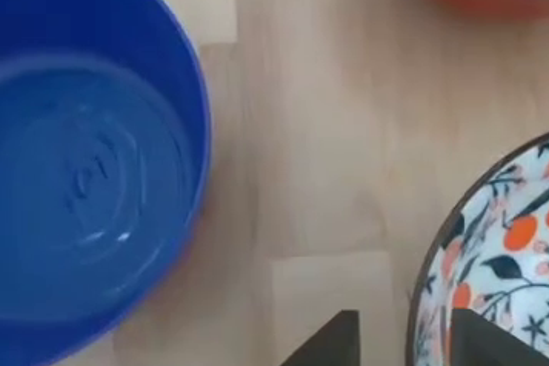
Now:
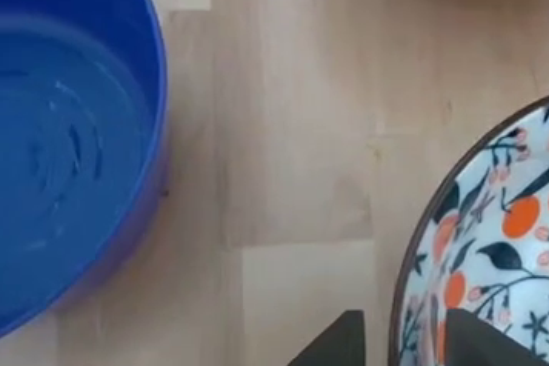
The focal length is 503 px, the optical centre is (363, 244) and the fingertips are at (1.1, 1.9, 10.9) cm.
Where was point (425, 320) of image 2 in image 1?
[435, 329]
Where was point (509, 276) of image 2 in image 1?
[510, 284]
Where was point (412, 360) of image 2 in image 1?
[425, 364]
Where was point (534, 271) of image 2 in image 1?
[533, 279]
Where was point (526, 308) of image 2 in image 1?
[526, 312]
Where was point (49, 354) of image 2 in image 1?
[105, 352]
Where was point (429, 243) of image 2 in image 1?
[439, 265]
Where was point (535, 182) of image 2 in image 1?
[533, 203]
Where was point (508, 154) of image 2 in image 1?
[506, 186]
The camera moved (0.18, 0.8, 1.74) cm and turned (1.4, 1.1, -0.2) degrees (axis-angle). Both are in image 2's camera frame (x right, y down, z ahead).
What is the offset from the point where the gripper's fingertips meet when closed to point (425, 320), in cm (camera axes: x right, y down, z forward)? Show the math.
In image 1: (435, 329)
Lens distortion: small
Corrected for the turn = (435, 329) rotated by (-1.4, -1.1, 0.2) degrees = (425, 342)
Shift in y = 342 − 320 = 22 px
Pixels from centre = 342 − 244 = 98 px
Depth = (focal length × move down − pixels from centre × move ahead) ÷ shift = (503 × 0.8 − 98 × 1.74) ÷ 22 = (402.4 − 170.52) ÷ 22 = 231.88 ÷ 22 = 10.5 cm
Right of the camera = (x − centre x) × depth ÷ focal length = (425 − 363) × 10.5 ÷ 503 = 1.3 cm
Down from the camera = (y − centre y) × depth ÷ focal length = (320 − 244) × 10.5 ÷ 503 = 1.6 cm
Offset = (right, down, depth) − fingertips = (1.3, 1.6, 10.5) − (1.1, 1.9, 10.9) = (0.2, -0.3, -0.4) cm
If I closed now, would that point be between the fingertips? yes
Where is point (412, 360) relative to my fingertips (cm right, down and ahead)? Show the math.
In image 1: (425, 364)
Lens distortion: small
Corrected for the turn = (425, 364) rotated by (-1.4, -1.1, 0.2) degrees = (415, 377)
Shift in y = 377 − 360 = 17 px
Pixels from centre = 377 − 244 = 133 px
Depth = (focal length × move down − pixels from centre × move ahead) ÷ shift = (503 × 0.8 − 133 × 1.74) ÷ 17 = (402.4 − 231.42) ÷ 17 = 170.98 ÷ 17 = 10.1 cm
Right of the camera = (x − centre x) × depth ÷ focal length = (412 − 363) × 10.1 ÷ 503 = 1.0 cm
Down from the camera = (y − centre y) × depth ÷ focal length = (360 − 244) × 10.1 ÷ 503 = 2.3 cm
Offset = (right, down, depth) − fingertips = (1.0, 2.3, 10.1) − (1.1, 1.9, 10.9) = (-0.1, 0.4, -0.8) cm
If I closed now, would that point be between the fingertips? yes
